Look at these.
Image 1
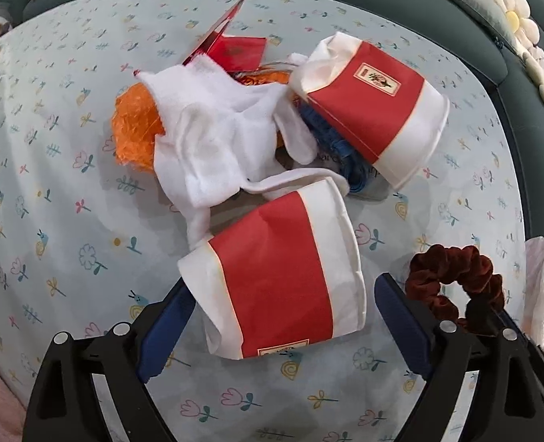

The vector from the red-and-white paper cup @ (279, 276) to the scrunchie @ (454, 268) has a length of 4.5 inches.
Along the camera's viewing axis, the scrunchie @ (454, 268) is 4.9 inches out.
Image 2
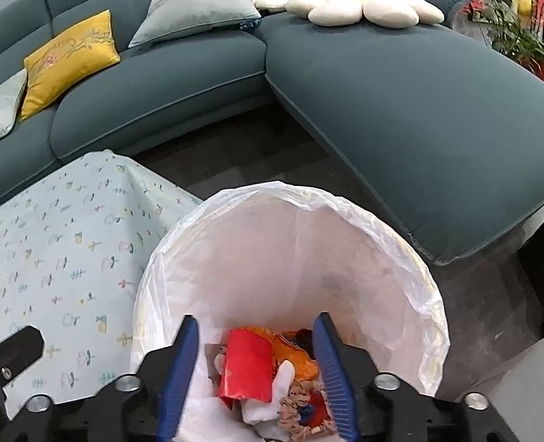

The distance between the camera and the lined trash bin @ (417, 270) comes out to 9.4 inches.
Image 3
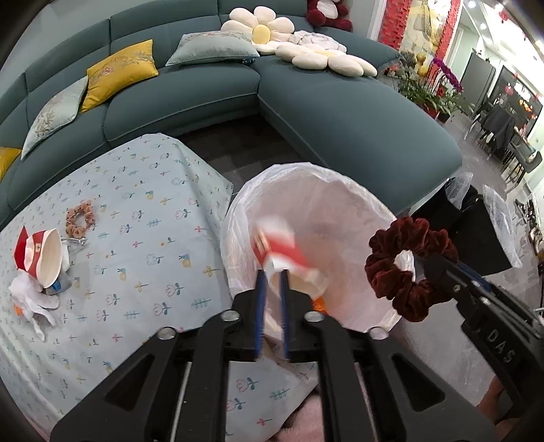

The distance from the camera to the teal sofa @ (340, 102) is 23.1 inches.
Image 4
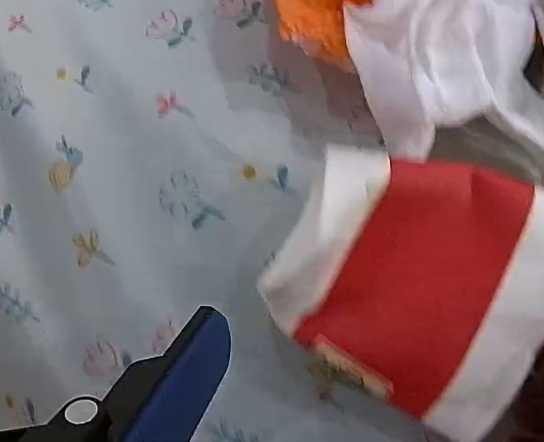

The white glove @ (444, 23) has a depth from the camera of 5.5 inches.
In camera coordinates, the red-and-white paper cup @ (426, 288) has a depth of 5.4 inches.
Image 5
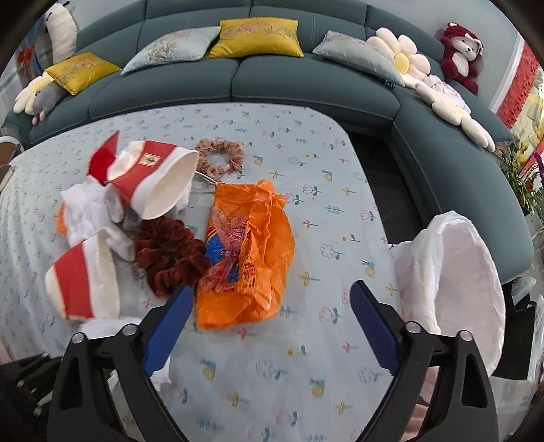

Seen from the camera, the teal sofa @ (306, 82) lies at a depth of 25.4 inches.
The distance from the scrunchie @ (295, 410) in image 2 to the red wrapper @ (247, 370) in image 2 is 2.8 inches.
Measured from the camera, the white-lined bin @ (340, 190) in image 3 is 12.5 inches away.
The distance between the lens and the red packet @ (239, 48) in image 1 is 6.9 inches.
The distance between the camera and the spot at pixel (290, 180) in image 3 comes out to 12.0 inches.
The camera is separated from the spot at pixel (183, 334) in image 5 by 6.3 inches.
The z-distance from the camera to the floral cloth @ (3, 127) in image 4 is 7.5 inches.
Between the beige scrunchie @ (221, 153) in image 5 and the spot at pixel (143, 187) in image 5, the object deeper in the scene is the beige scrunchie @ (221, 153) in image 5.
